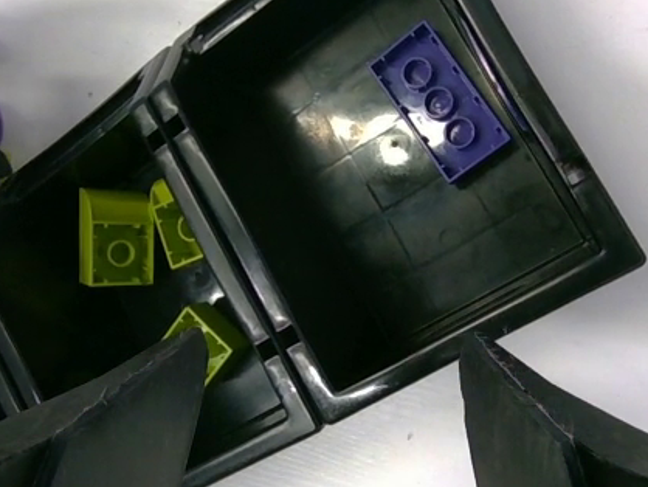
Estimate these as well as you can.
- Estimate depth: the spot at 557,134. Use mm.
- Around 182 millimetres.
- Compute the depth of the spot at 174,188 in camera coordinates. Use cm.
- Around 22.9 centimetres.
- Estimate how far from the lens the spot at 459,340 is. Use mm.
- Around 196 millimetres.
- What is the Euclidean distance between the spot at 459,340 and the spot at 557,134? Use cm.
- Around 7.1 centimetres.
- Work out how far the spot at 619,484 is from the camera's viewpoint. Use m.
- Around 0.059 metres.
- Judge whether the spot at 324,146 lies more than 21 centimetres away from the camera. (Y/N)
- Y.
